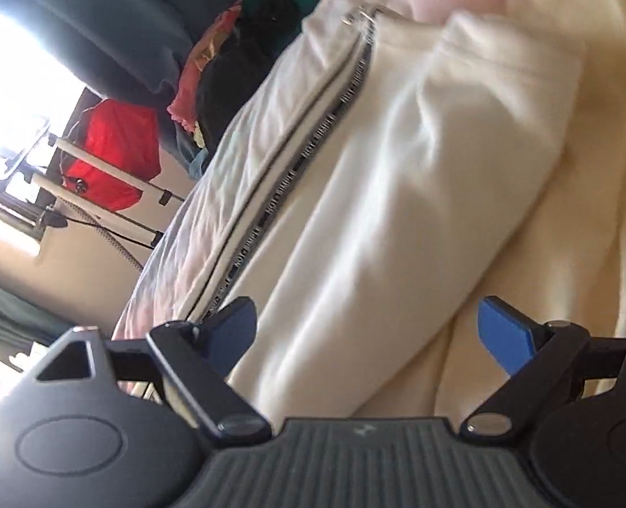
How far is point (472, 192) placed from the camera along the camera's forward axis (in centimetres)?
16.4

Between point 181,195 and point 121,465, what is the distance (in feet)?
4.571

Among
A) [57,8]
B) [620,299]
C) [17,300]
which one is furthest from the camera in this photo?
[17,300]

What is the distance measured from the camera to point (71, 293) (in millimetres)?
1700

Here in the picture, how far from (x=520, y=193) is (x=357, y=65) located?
20.5 cm

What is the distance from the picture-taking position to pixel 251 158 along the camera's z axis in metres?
0.439

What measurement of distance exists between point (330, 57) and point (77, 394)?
383 millimetres

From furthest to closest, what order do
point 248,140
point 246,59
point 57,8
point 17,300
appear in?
point 17,300 → point 57,8 → point 246,59 → point 248,140

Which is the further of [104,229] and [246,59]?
[104,229]

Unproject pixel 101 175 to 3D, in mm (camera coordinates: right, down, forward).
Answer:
(-642, -216, 1150)

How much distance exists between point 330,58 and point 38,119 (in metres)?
1.095

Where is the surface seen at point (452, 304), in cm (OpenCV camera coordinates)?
(5.9, 2.2, 17.5)

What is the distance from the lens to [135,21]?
1166 mm

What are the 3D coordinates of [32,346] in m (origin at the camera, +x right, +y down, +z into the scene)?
(-1.301, 0.459, 1.618)

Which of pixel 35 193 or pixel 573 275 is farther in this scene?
pixel 35 193

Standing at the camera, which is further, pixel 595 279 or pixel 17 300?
pixel 17 300

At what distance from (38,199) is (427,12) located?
1805 millimetres

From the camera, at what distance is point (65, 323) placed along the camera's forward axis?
1.713 metres

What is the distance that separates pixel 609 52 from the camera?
0.518ft

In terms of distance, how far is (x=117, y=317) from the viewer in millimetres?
1817

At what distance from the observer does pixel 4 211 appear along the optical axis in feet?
5.056

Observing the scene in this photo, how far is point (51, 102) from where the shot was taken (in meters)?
1.387

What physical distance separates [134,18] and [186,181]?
59.0 cm
